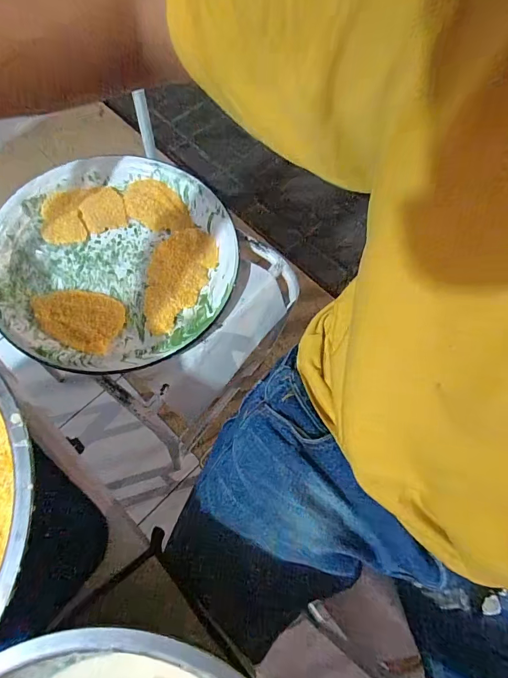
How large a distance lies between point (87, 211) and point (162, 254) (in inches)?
6.07

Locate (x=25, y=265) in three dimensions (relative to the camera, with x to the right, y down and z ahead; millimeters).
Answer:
(-367, -118, 564)

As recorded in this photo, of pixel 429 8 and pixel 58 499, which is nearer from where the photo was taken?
pixel 429 8

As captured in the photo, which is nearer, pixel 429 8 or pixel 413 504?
pixel 429 8

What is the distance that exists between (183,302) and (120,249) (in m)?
0.14

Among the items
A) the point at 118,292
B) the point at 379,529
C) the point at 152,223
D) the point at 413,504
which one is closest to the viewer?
the point at 413,504

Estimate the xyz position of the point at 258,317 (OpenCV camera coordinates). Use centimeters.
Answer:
(0.1, -3.6, 63.2)

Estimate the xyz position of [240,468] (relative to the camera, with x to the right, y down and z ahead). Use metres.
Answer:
(-0.019, 0.144, 0.429)

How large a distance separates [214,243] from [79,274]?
22.0cm

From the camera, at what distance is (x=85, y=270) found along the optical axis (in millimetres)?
571

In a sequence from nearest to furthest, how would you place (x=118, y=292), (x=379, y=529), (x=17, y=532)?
(x=17, y=532) → (x=379, y=529) → (x=118, y=292)

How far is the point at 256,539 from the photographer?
0.39 metres

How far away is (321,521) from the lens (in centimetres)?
39.4

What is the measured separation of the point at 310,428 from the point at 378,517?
10.4 cm

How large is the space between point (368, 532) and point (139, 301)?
0.42 m

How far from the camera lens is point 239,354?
2.039 ft

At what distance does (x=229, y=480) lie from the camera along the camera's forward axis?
432 mm

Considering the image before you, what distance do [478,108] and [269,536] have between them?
37.0cm

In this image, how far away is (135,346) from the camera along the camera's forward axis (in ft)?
1.78

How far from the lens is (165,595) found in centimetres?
39.6

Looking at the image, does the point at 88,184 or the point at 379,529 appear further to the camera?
the point at 88,184

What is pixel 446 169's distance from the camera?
0.17 meters

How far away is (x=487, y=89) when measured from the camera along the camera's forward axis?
0.15 m
